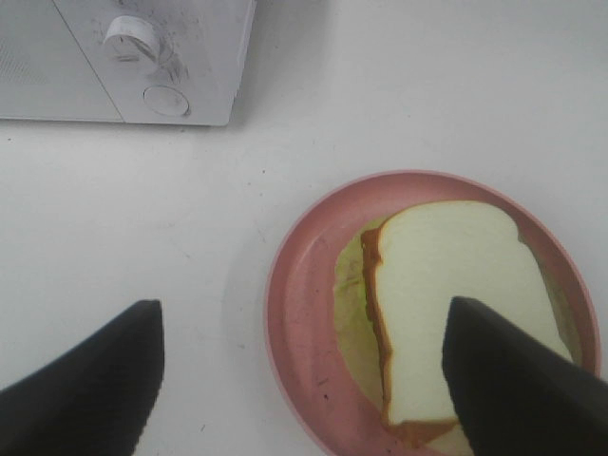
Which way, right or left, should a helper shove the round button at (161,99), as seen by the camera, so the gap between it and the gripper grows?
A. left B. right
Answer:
A
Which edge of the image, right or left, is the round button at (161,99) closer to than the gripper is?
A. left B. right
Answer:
A
